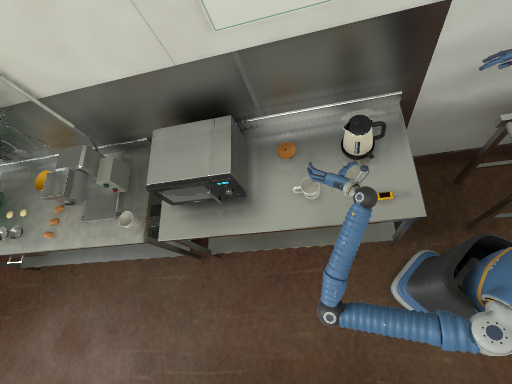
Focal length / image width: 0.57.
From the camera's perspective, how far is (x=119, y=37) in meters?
1.295

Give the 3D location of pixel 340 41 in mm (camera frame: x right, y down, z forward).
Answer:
(379, -675, 1337)

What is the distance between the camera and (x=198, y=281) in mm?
2603

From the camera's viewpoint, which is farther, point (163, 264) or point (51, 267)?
point (51, 267)

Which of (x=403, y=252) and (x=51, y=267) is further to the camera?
(x=51, y=267)

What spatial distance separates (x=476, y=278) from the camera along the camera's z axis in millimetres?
1209

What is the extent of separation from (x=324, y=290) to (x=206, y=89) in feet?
3.826

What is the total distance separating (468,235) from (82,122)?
9.057 feet

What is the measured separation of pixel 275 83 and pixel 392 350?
1929 millimetres

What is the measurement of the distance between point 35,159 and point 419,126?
9.085ft

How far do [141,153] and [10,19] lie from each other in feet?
3.315

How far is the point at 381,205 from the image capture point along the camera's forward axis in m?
1.542

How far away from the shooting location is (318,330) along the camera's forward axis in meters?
2.221

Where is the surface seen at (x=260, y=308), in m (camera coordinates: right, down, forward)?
(0.036, 0.933, 2.386)

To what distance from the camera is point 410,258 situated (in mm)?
2174

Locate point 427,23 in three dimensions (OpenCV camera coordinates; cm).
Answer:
(72.6, -71.4, 126.2)

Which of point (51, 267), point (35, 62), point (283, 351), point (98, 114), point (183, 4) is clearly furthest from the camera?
point (51, 267)

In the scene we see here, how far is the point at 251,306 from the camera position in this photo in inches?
94.88

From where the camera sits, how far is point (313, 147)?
1.762 metres

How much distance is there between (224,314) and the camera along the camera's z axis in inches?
96.23

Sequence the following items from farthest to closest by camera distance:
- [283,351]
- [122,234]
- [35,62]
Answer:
[283,351]
[122,234]
[35,62]

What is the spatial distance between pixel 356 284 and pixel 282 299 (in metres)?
0.582

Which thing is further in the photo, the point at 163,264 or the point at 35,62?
the point at 163,264
